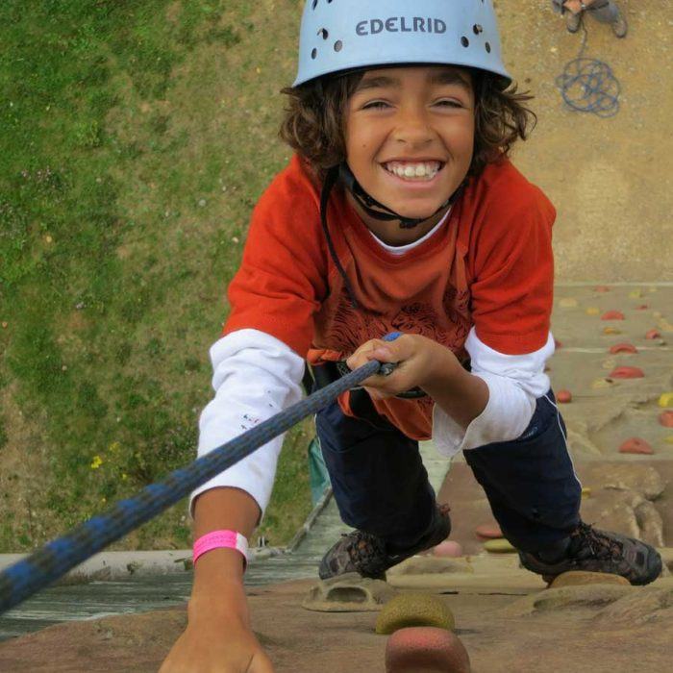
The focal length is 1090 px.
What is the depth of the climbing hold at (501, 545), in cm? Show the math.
Edge pixels: (483, 548), (514, 548)
Physical size ≈ 12.0 cm
Size in the image = 514 − 483 = 31 px
Depth = focal length × physical size ÷ size in the image = 1090 × 12.0 ÷ 31 = 421.9 cm
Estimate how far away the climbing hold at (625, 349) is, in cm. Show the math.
Edge pixels: (609, 350), (637, 349)
Physical size ≈ 15.6 cm
Size in the image = √((637 − 609)² + (350 − 349)²) = 28 px
Depth = focal length × physical size ÷ size in the image = 1090 × 15.6 ÷ 28 = 607.3 cm
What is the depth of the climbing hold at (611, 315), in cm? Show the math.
Edge pixels: (601, 316), (624, 316)
Physical size ≈ 14.2 cm
Size in the image = 624 − 601 = 23 px
Depth = focal length × physical size ÷ size in the image = 1090 × 14.2 ÷ 23 = 673.0 cm
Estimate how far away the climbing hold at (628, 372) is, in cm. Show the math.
Edge pixels: (609, 374), (644, 374)
Physical size ≈ 18.5 cm
Size in the image = 644 − 609 = 35 px
Depth = focal length × physical size ÷ size in the image = 1090 × 18.5 ÷ 35 = 576.1 cm
